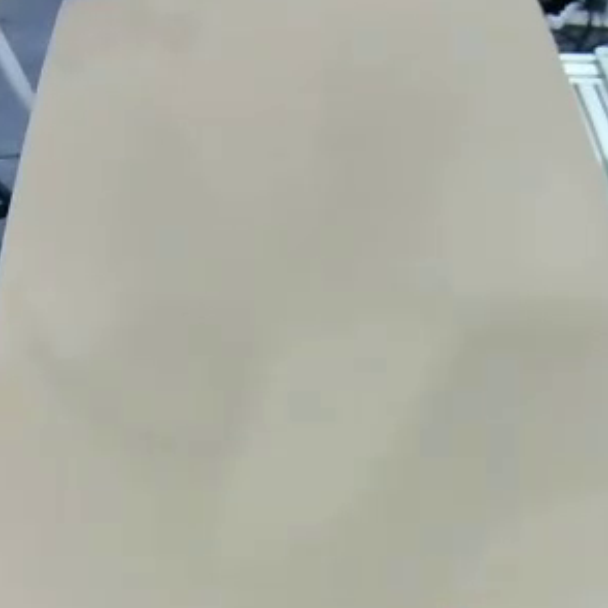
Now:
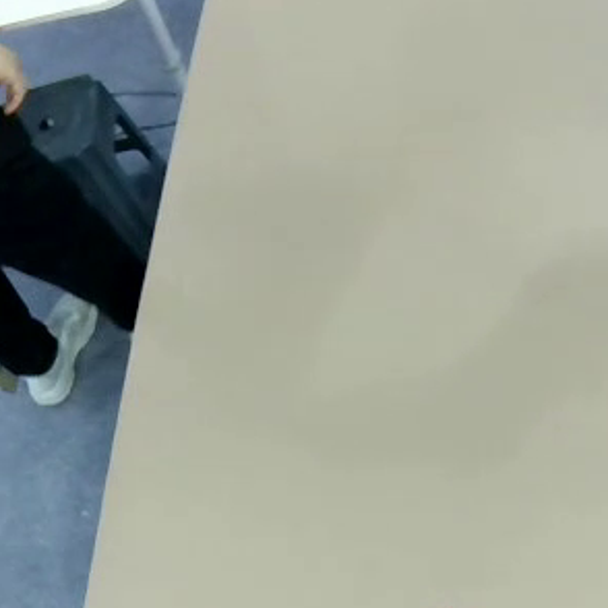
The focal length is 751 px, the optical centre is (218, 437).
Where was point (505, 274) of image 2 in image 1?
[400, 336]
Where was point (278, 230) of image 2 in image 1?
[127, 305]
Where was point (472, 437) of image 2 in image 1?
[371, 542]
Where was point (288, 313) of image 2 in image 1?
[142, 406]
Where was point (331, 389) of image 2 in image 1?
[197, 497]
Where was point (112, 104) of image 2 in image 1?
out of view
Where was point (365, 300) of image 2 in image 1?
[231, 384]
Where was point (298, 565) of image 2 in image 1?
out of view
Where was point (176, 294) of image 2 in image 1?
[14, 391]
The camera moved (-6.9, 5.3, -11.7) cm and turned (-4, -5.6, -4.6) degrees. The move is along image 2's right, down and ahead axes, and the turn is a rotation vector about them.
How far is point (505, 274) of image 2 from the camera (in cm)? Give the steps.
Match in image 1: (400, 336)
Lens distortion: too large to triangulate
Depth by eye: about 70.2 cm
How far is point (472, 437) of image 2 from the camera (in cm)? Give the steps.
Match in image 1: (371, 542)
Lens distortion: too large to triangulate
Depth by eye: about 66.2 cm
